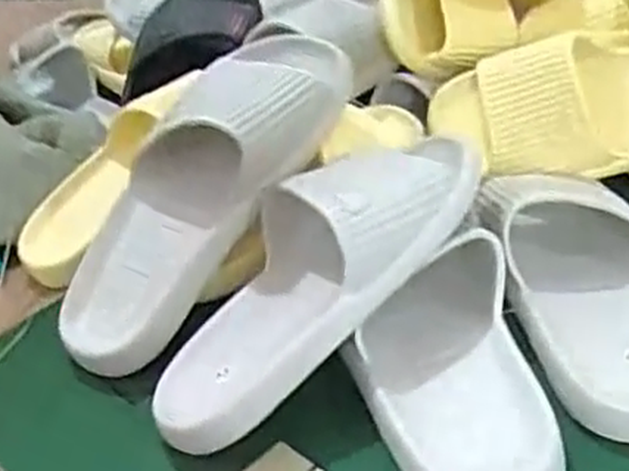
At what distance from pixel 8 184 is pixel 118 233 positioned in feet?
0.64

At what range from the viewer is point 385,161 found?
54.9cm

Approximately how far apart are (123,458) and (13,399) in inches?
4.03

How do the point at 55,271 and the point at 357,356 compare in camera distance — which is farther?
the point at 55,271

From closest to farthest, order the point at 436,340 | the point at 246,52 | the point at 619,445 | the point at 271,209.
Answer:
the point at 619,445 < the point at 436,340 < the point at 271,209 < the point at 246,52

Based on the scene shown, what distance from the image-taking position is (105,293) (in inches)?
22.55

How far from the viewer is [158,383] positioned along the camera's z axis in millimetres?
521

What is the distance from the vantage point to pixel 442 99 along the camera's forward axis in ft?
2.24

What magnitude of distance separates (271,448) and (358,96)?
1.172 ft

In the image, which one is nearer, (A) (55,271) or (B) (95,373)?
(B) (95,373)

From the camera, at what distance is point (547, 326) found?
1.753ft

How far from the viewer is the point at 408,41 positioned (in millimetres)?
696

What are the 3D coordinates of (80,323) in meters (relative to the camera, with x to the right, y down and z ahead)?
(-0.155, 0.058, 0.567)

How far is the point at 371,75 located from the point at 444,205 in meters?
0.26

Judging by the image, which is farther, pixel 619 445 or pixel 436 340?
pixel 436 340

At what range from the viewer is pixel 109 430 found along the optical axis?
51.2 centimetres

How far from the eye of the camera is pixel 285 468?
0.48 m

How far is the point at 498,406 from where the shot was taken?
0.47m

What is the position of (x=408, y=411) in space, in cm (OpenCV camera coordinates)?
(5.4, 10.0, 48.3)

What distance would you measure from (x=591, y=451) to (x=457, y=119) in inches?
11.63

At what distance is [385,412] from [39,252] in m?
0.34

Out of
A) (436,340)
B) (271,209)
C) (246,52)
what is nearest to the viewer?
(436,340)

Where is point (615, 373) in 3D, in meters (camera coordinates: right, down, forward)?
(0.177, 0.081, 0.500)
